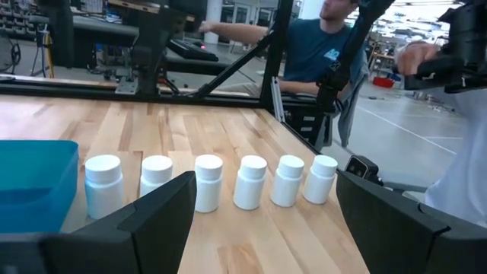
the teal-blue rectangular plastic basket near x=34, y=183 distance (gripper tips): 362 millimetres
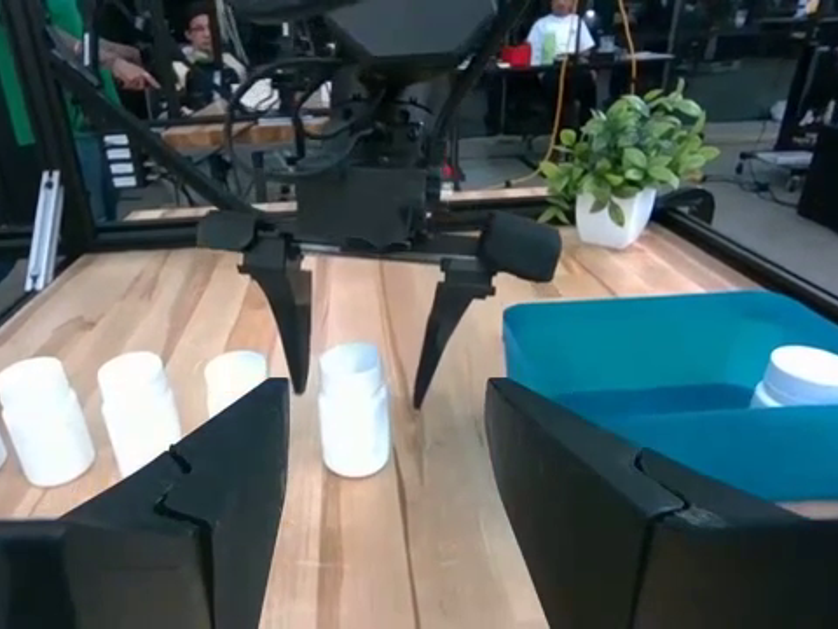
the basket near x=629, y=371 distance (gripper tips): 342 millimetres
